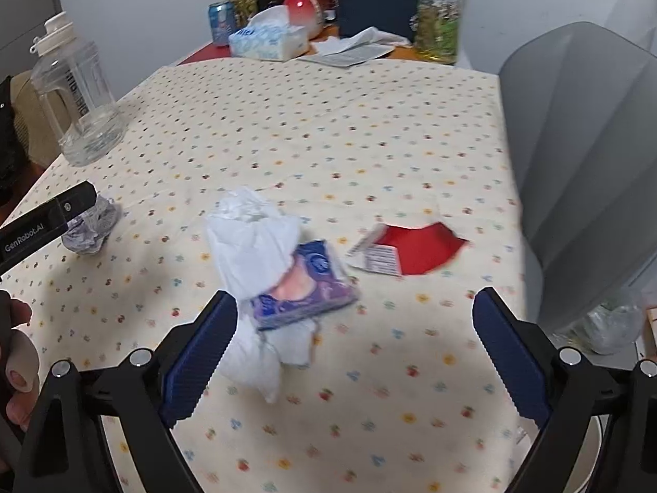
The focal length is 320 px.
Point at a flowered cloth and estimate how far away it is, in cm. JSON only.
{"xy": [398, 424], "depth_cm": 15.9}
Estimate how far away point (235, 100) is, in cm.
44.8
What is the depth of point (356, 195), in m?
0.30
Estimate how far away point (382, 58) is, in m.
0.57
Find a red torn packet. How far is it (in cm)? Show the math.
Pixel: (389, 250)
Edges: (349, 251), (461, 247)
Apparent span = sqrt((461 - 349)**2 + (251 - 247)**2) = 112 px
Actual span ~ 8.2 cm
Depth = focal length * actual span / apparent span = 320 * 8.2 / 112 = 23.4 cm
